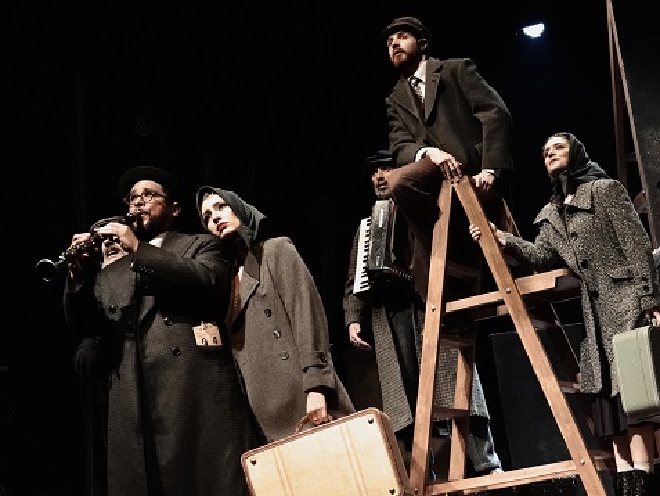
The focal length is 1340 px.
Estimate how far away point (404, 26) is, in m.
5.840
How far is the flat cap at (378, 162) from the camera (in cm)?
668.2
